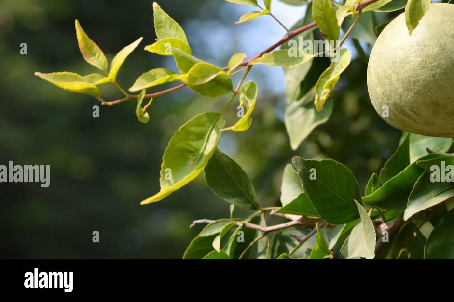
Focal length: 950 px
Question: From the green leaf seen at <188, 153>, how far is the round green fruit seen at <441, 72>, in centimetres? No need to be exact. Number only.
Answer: 17

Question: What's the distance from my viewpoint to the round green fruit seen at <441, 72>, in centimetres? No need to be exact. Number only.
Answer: 60

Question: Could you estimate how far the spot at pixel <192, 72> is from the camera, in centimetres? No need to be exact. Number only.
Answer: 58

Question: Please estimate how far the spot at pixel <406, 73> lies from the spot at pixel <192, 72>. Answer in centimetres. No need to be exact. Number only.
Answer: 14

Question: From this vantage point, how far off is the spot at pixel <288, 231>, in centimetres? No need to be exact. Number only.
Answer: 77

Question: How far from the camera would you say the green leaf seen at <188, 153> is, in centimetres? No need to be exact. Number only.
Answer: 60

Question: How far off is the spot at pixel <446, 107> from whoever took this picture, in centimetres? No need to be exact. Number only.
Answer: 61

